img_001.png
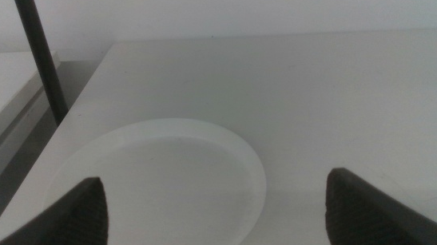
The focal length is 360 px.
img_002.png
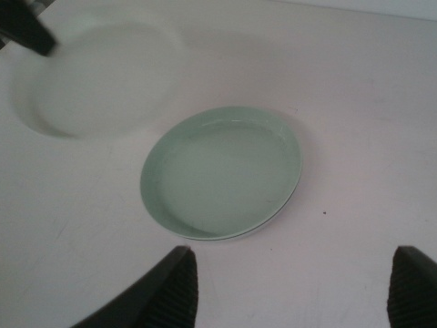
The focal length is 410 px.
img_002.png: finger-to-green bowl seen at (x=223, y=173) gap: 14.6 in
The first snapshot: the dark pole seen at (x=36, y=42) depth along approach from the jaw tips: 11.9 in
